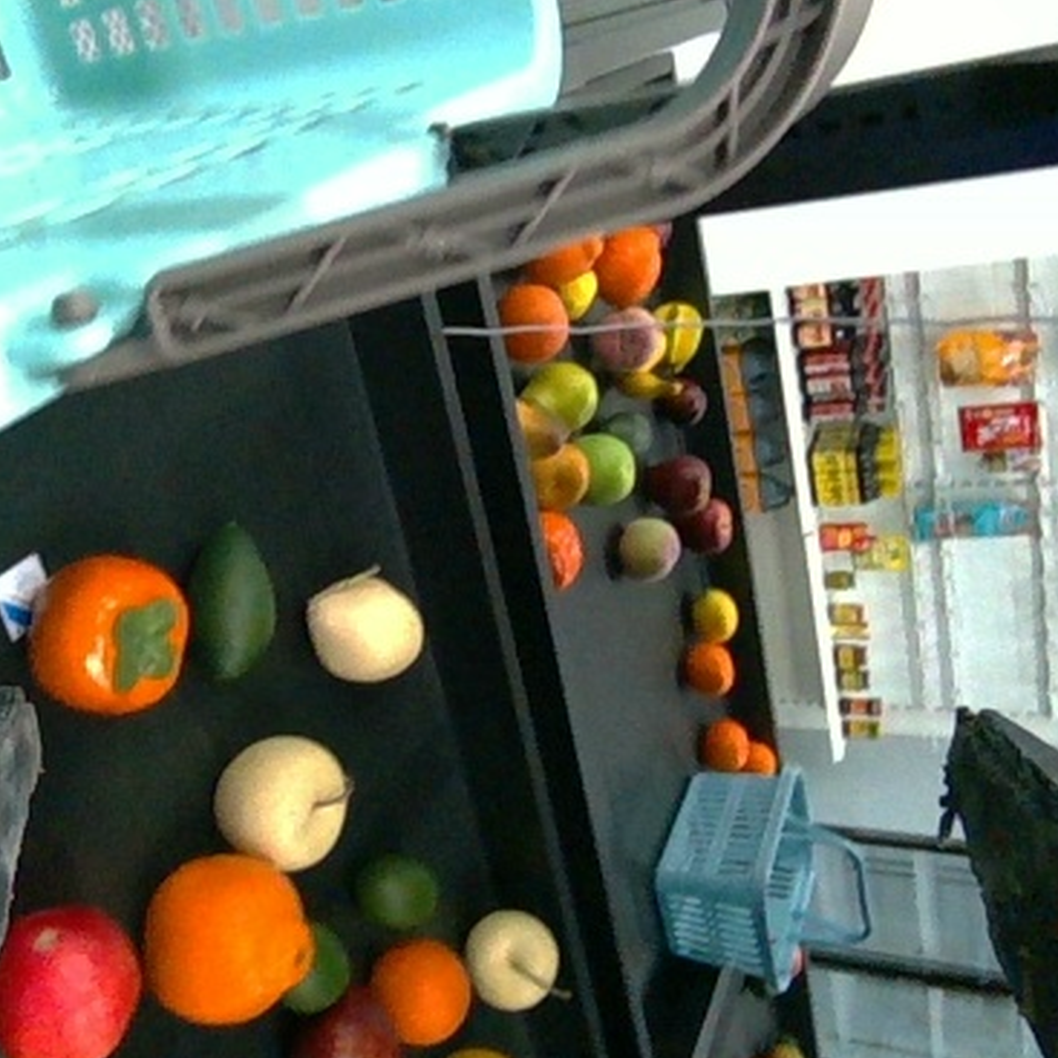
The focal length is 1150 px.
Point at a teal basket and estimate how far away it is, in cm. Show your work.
Pixel: (736, 874)
Edge pixels: (754, 776), (767, 980)
Size in the image = √((767 - 754)² + (980 - 776)²) = 204 px
Real size ≈ 26.6 cm
Depth = focal length · real size / size in the image = 1150 · 26.6 / 204 = 150.0 cm
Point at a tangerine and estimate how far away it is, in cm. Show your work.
Pixel: (229, 941)
Edge pixels: (229, 854), (229, 1024)
Size in the image = 1024 - 854 = 170 px
Real size ≈ 9.3 cm
Depth = focal length · real size / size in the image = 1150 · 9.3 / 170 = 62.9 cm
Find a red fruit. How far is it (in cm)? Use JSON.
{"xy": [61, 996], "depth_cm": 53.7}
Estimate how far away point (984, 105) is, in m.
0.682
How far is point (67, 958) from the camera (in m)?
0.547
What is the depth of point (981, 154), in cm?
71.1
